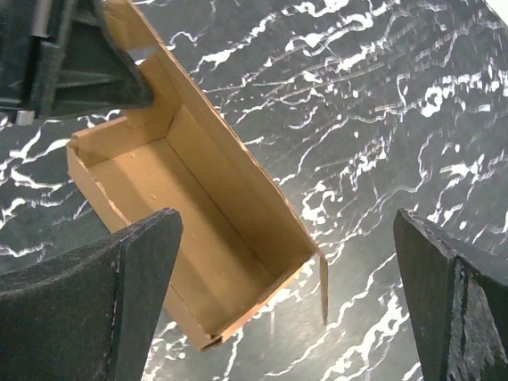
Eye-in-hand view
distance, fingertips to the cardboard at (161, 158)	24.5 cm.
